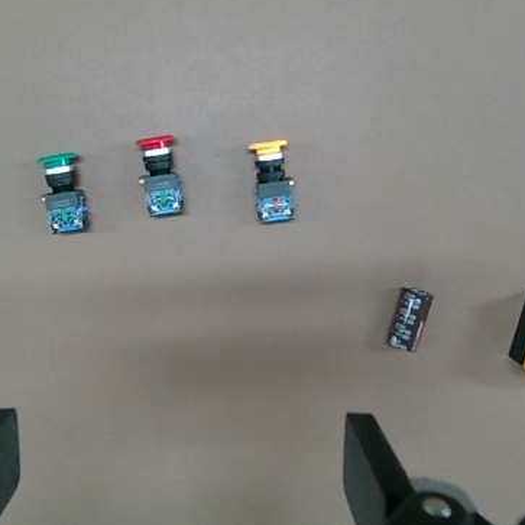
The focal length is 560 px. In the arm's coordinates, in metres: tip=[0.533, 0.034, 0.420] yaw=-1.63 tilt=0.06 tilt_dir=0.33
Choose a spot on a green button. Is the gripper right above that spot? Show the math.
Green button: at (61, 193)
Where the gripper would land: (218, 254)
Gap right in the image ≈ -0.156 m
Gap up in the image ≈ 0.066 m
Image right, in the arm's axes = (cos(yaw), sin(yaw)) = (cos(-1.63), sin(-1.63)) = (-0.059, -0.998)
Image up, in the arm's axes = (-sin(yaw), cos(yaw)) = (0.998, -0.059)
Move = gap right × image right + gap up × image up = -0.156 × (-0.059, -0.998) + 0.066 × (0.998, -0.059) = (0.075, 0.152) m
Target = tip + move = (0.533, 0.034) + (0.075, 0.152) = (0.608, 0.186) m
Length of the move = √(0.075² + 0.152²) = 0.169 m
Lined up (within 0.02 m)? 0.169 ≥ 0.02, so no
